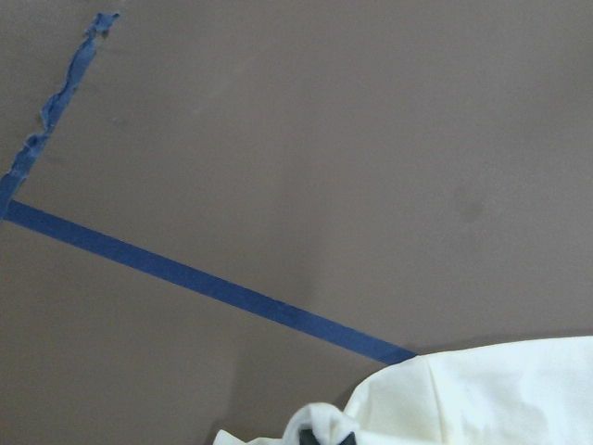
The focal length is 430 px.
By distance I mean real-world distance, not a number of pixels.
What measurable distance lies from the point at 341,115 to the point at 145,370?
0.16 meters

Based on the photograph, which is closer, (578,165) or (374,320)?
(374,320)

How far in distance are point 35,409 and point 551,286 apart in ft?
0.85

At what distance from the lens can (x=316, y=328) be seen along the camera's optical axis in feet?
0.69

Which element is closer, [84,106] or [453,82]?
[84,106]

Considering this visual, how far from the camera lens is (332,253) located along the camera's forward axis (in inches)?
8.67

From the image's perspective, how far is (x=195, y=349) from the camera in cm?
20.2

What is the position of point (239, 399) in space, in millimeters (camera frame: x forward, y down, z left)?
(200, 81, 27)

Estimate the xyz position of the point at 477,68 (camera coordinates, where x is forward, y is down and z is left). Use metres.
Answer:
(0.256, -0.093, -0.108)

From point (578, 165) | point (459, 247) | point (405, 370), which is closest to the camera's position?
point (405, 370)

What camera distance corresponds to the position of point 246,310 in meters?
0.21

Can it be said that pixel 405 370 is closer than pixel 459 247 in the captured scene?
Yes

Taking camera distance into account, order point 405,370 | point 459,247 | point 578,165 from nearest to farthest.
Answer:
1. point 405,370
2. point 459,247
3. point 578,165

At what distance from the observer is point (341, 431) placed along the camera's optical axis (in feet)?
0.55

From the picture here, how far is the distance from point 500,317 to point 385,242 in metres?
0.07

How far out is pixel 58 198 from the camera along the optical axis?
20.8 cm

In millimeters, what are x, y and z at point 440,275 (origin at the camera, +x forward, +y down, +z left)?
(226, 27, -75)

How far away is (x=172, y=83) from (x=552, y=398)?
25.3 centimetres

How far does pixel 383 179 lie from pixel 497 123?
79 millimetres

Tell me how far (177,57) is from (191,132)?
44mm

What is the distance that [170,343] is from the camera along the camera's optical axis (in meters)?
0.20

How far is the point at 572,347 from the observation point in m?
0.22

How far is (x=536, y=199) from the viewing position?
24.2 centimetres
